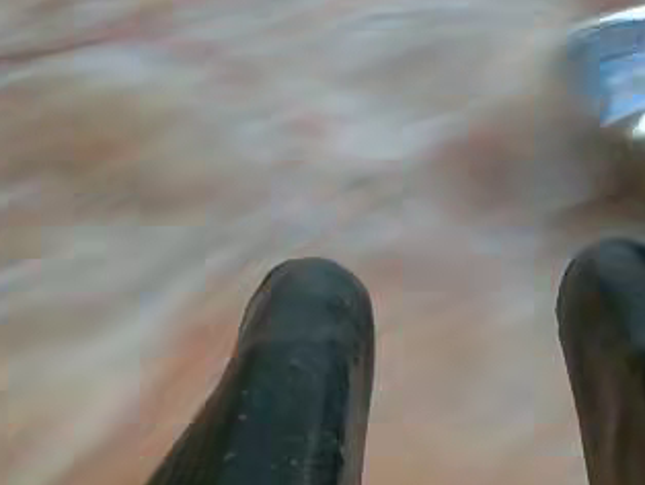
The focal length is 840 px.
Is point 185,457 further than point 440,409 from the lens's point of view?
No

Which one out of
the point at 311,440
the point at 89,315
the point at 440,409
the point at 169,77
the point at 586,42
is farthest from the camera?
the point at 169,77

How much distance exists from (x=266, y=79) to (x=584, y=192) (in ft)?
0.629

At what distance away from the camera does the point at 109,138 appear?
38.9cm

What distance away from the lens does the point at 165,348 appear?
0.846 feet

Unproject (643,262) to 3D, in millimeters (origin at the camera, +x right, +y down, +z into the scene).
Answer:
(36, 2, 92)

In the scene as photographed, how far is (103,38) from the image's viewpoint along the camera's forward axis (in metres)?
0.512

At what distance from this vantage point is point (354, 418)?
7.1 centimetres

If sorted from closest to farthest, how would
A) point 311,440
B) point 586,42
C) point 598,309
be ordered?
point 311,440 → point 598,309 → point 586,42

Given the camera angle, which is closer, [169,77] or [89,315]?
[89,315]

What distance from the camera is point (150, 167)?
36.1cm

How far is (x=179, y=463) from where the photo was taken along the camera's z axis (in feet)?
0.214

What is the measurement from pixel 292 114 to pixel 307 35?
0.111 meters

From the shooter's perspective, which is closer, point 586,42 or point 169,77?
point 586,42

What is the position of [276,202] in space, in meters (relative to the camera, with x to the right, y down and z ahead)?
(-0.017, -0.015, 0.328)

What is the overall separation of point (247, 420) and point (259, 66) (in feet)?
1.325

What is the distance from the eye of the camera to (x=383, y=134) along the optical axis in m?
0.369

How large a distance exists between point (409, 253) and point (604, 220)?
7.2 cm

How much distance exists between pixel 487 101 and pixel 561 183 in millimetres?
86

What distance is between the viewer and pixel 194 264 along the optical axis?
0.970ft

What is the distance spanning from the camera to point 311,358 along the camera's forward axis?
2.92 inches

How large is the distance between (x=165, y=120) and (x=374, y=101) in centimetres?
9.9

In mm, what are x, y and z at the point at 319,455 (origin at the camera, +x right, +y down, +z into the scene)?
(0, 16, 63)
